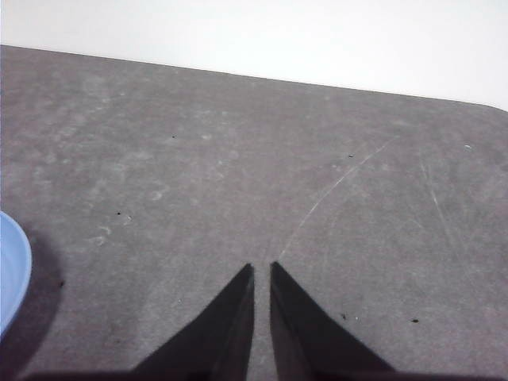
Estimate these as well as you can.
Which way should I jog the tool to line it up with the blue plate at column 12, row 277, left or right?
left
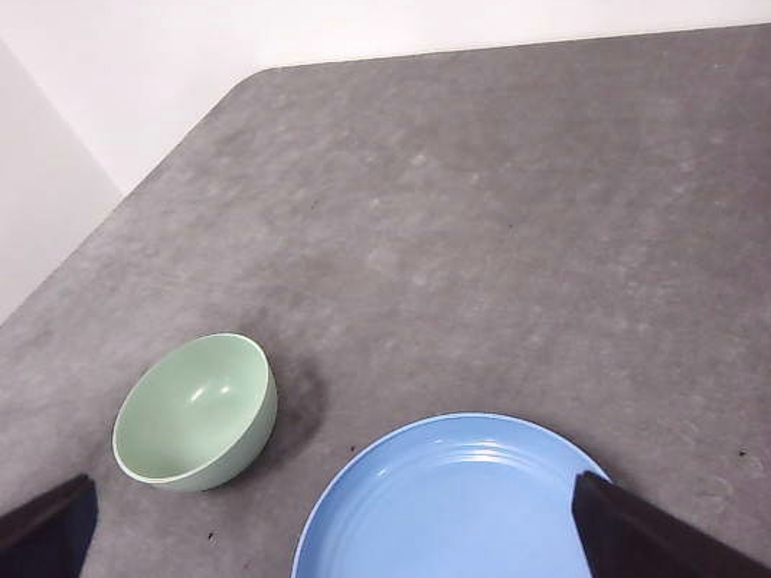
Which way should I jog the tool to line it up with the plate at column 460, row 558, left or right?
right
